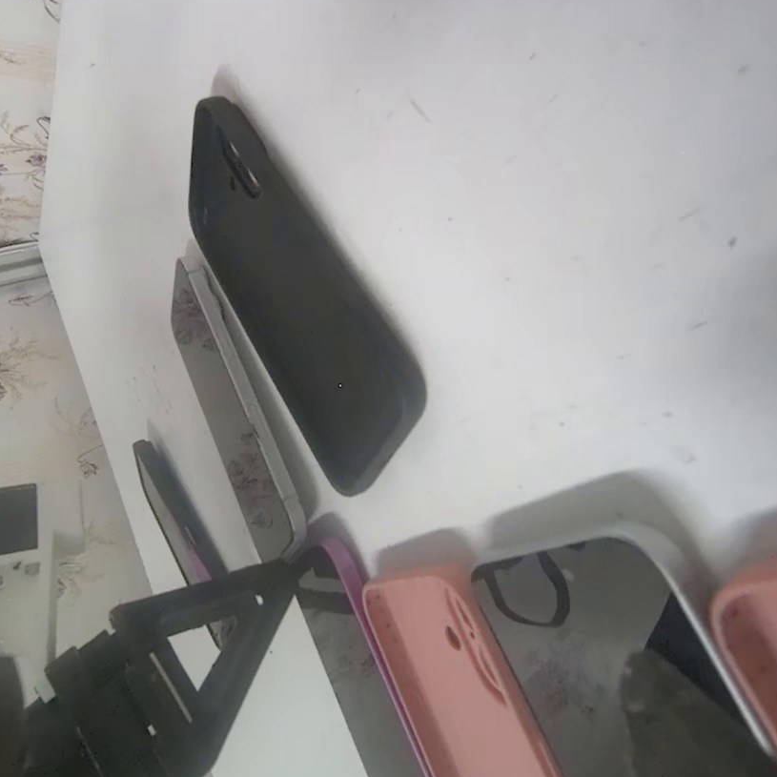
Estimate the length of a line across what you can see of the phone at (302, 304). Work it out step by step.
Actual span ≈ 15.5 cm
Edge pixels: (194, 122), (391, 454)
Span in the image = √((391 − 194)² + (454 − 122)²) = 386 px
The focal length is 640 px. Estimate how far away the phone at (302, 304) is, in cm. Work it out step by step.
Depth = focal length × actual span / span in the image = 640 × 15.5 / 386 = 25.7 cm
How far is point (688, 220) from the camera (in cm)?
12.3
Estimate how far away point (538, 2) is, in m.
0.139
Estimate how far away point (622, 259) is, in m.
0.137
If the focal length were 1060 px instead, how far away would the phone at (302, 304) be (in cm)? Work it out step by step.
Depth = focal length × actual span / span in the image = 1060 × 15.5 / 386 = 42.6 cm
